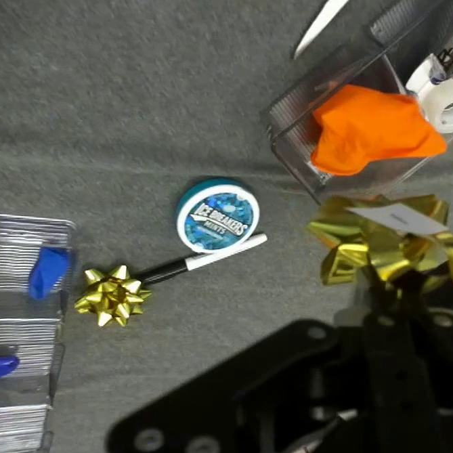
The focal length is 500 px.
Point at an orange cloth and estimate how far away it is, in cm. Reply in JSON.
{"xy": [376, 127], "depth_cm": 38.9}
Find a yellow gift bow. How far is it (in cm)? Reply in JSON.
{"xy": [114, 295], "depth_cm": 47.3}
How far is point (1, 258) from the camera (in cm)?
42.4
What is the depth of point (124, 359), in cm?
56.8
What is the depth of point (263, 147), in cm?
45.6
